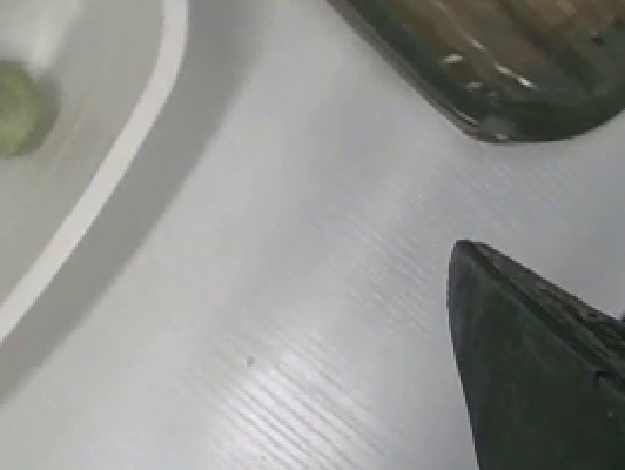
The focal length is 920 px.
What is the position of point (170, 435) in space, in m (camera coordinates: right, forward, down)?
(-0.061, 0.398, 0.085)

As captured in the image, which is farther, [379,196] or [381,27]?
[379,196]

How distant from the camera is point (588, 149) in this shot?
0.44 meters

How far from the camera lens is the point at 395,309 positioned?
16.51 inches

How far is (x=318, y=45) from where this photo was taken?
15.60 inches

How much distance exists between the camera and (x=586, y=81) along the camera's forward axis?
0.35 meters

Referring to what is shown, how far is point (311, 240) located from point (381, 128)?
0.192 feet

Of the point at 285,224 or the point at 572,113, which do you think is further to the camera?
the point at 285,224

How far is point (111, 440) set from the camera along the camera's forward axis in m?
0.39

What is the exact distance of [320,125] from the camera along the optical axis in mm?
400

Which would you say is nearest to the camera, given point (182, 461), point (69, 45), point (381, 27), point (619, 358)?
point (619, 358)

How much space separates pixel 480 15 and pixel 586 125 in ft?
0.21

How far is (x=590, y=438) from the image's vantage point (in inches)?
3.88

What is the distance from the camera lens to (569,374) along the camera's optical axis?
104 mm

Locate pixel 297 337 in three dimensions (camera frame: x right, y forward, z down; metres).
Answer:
(-0.007, 0.408, 0.044)

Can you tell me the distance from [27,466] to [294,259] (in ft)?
0.46

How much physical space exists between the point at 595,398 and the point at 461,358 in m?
0.05

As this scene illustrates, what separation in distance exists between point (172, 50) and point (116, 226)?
0.10 m

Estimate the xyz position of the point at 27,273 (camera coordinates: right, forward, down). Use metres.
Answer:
(-0.094, 0.297, 0.013)

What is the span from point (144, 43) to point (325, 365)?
17.0 centimetres

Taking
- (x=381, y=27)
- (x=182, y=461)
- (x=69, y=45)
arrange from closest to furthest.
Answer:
(x=381, y=27) → (x=69, y=45) → (x=182, y=461)

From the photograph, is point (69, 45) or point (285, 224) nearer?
point (69, 45)

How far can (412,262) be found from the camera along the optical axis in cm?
41.9
